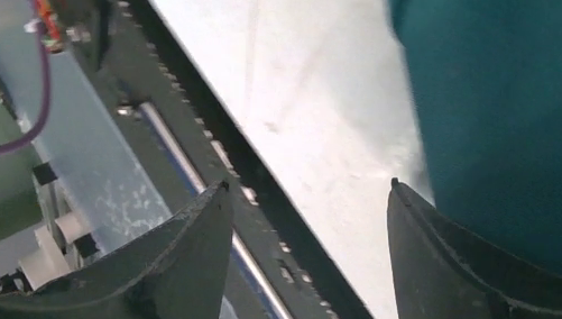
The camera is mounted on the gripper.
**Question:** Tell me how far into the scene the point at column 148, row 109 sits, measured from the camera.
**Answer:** About 30.1 cm

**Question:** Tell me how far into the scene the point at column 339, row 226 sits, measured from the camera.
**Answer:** About 19.4 cm

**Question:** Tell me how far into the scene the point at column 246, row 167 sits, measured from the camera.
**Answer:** About 23.9 cm

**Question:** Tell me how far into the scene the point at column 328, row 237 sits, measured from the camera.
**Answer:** About 20.5 cm

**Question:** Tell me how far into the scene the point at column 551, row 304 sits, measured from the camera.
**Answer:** About 6.1 cm

